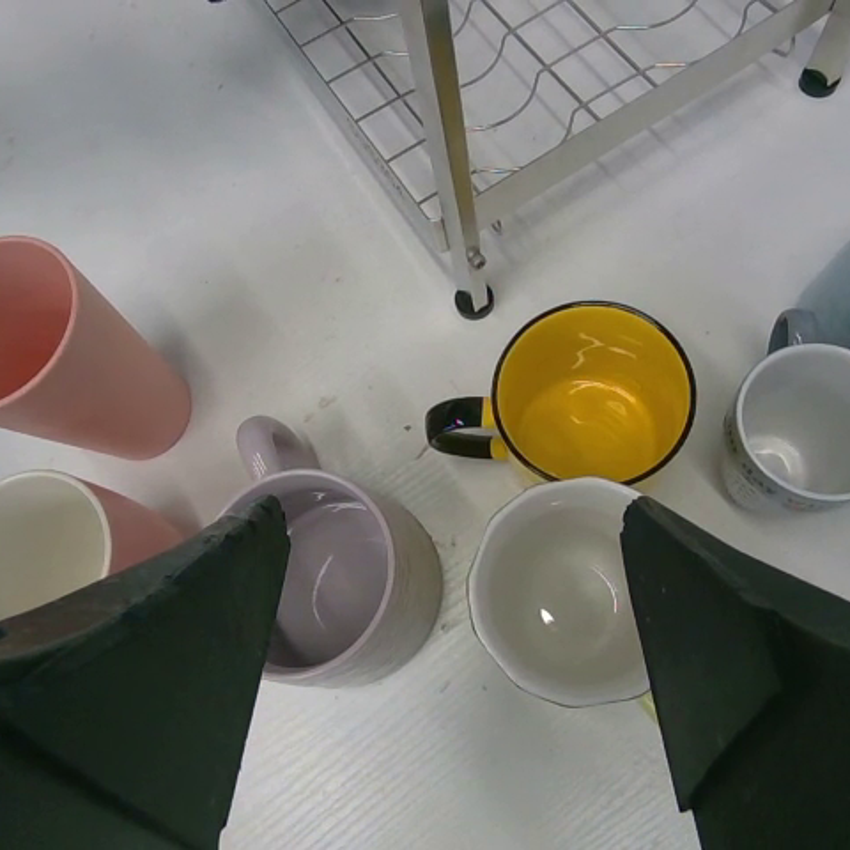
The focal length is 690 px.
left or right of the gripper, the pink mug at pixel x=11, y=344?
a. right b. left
b.
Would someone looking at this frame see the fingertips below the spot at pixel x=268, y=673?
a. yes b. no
b.
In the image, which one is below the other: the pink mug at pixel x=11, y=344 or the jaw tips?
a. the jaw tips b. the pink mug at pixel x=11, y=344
a.
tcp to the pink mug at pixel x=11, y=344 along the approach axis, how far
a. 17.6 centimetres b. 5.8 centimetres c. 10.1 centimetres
a.
